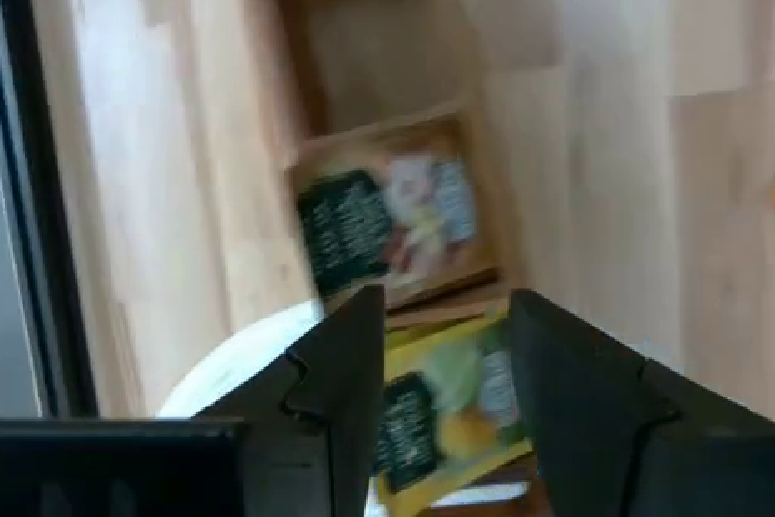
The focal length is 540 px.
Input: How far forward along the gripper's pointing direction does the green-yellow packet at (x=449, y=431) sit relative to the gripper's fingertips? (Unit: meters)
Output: 0.078 m
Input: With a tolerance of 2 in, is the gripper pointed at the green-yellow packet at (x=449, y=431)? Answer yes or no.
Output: no
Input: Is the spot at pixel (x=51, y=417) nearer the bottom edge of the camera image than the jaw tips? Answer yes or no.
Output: yes
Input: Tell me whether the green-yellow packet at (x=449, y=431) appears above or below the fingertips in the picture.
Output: below
